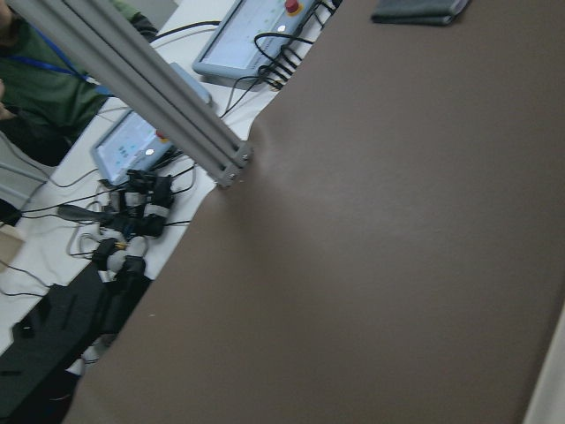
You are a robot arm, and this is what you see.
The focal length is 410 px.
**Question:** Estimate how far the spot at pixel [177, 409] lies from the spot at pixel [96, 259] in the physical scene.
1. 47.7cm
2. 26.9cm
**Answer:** 2. 26.9cm

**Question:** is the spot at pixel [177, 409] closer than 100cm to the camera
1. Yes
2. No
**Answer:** 1. Yes

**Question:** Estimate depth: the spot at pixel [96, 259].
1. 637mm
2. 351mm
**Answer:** 1. 637mm

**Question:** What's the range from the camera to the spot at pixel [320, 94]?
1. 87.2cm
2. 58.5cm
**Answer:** 2. 58.5cm

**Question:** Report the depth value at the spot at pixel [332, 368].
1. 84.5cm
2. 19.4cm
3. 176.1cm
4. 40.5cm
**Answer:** 4. 40.5cm

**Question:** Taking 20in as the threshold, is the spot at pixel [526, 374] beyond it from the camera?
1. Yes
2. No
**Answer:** 2. No

